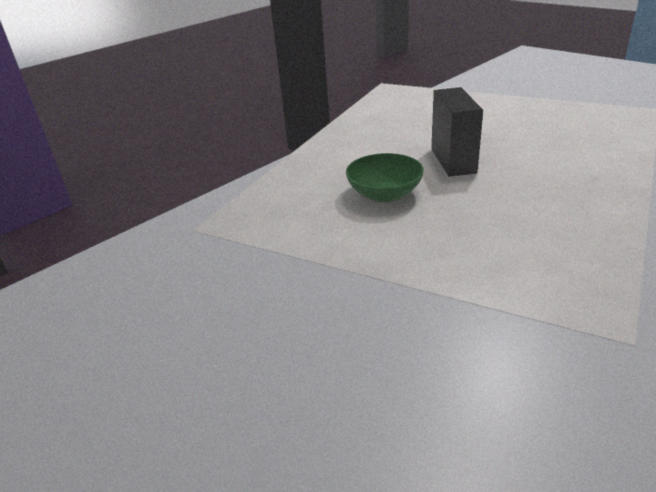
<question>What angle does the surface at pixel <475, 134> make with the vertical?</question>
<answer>0°.</answer>
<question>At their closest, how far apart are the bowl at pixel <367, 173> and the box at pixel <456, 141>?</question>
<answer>0.042 m.</answer>
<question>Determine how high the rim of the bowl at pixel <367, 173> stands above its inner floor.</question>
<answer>0.028 m.</answer>
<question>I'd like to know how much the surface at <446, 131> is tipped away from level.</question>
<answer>90°.</answer>
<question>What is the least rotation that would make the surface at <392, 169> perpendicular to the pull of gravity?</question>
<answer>50°.</answer>
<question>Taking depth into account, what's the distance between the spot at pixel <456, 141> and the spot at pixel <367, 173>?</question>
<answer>0.109 m.</answer>
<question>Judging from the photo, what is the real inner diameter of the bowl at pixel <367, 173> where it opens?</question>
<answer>0.084 m.</answer>
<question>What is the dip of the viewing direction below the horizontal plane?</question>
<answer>34°.</answer>
